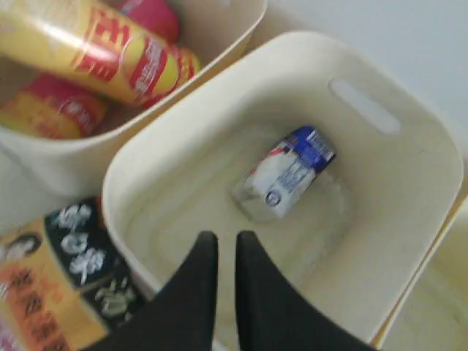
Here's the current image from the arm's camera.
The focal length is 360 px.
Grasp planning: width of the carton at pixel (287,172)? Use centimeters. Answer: Around 4.7 centimeters, I'd say.
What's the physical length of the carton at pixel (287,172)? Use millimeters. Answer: It's about 108 millimeters long.
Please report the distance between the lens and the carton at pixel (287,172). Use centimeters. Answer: Maybe 32.7 centimeters.
